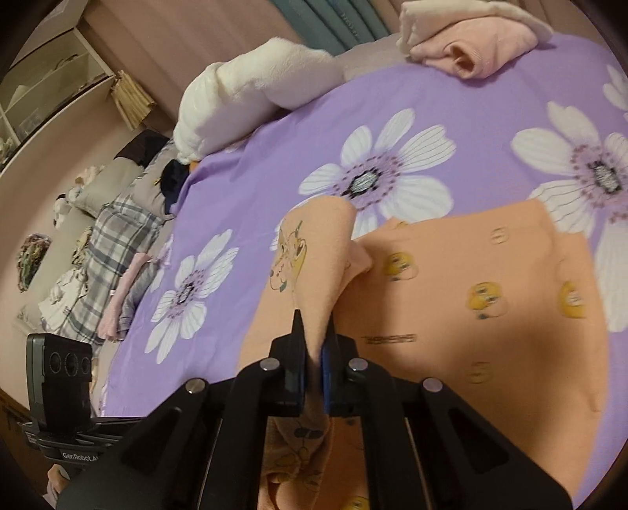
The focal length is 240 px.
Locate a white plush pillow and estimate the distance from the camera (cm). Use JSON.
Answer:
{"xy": [255, 90], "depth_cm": 35.6}

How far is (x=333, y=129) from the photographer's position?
1.201ft

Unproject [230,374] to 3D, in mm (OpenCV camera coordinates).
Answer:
(-84, 118, 207)

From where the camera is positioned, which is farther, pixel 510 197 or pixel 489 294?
pixel 510 197

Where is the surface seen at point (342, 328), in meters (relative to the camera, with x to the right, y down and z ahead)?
(0.019, 0.051, 0.162)

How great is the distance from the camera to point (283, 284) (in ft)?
0.505

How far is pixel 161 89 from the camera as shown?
40.56 inches

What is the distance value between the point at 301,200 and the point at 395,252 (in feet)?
0.624

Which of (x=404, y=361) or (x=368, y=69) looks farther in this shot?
(x=368, y=69)

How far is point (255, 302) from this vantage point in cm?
25.5

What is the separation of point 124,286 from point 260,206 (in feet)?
1.505

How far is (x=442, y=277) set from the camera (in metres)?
0.143

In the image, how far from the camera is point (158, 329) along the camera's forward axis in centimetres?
35.9

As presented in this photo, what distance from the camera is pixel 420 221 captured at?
179 mm

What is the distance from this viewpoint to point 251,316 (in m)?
0.245

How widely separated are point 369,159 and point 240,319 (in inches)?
10.01

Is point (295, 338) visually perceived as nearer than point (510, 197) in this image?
Yes

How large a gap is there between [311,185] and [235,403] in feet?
1.049
